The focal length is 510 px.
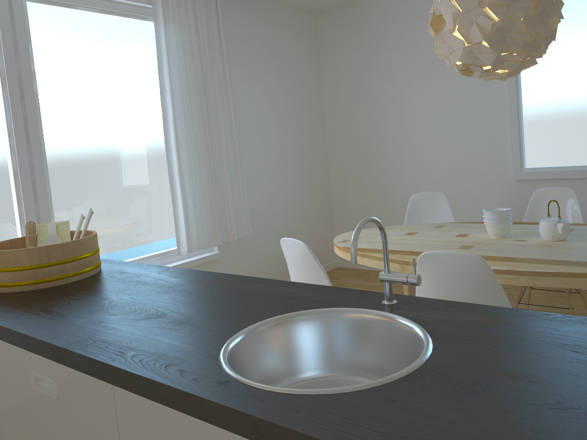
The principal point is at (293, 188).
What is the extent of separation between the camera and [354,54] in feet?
16.7

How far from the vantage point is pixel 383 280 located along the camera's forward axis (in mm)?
1182

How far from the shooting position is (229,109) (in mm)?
4240

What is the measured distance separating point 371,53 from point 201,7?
5.83 ft

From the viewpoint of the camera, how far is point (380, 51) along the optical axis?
491cm

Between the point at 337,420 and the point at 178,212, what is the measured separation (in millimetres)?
3232

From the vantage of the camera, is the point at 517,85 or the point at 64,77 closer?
the point at 64,77

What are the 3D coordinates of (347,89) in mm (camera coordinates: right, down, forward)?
(554, -1007, 5190)

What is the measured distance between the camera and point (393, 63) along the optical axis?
15.9ft

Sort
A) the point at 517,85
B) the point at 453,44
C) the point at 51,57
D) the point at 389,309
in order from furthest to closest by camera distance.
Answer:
the point at 517,85 → the point at 51,57 → the point at 453,44 → the point at 389,309

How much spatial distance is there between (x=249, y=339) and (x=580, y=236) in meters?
2.29

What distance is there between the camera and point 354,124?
17.0 ft

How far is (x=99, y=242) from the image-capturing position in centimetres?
346

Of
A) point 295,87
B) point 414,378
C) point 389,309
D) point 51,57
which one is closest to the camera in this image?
point 414,378

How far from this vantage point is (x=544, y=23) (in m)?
2.37

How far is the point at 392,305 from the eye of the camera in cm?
117

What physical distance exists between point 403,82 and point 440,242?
2.33 meters

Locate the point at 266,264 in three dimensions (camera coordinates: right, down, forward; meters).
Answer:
(-0.24, 0.70, 4.64)

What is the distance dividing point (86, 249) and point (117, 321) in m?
0.61

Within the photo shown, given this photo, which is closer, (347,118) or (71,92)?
(71,92)

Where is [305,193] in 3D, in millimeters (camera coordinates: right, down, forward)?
(118, 60, 5111)

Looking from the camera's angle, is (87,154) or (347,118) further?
(347,118)

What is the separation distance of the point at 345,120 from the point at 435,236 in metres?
2.43
